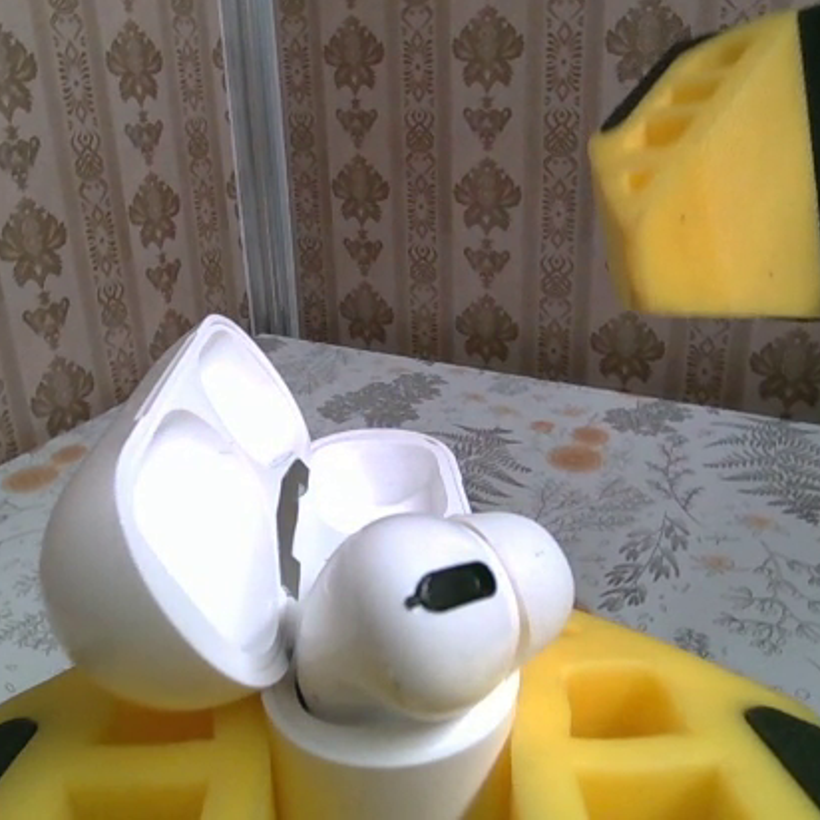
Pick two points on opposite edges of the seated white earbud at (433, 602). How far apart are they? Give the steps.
Physical size: about 1.6 cm
Endpoints: (431, 515), (436, 720)
Size in pixels = sqrt((436 - 431)^2 + (720 - 515)^2) = 205 px
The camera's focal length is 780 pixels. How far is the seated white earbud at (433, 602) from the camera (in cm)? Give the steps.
Depth = focal length * physical size / size in pixels = 780 * 1.6 / 205 = 6.1 cm
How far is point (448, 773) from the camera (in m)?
0.060
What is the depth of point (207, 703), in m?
0.065
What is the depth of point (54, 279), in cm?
65.4
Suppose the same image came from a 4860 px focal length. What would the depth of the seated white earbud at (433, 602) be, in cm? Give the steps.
Depth = focal length * physical size / size in pixels = 4860 * 1.6 / 205 = 37.9 cm
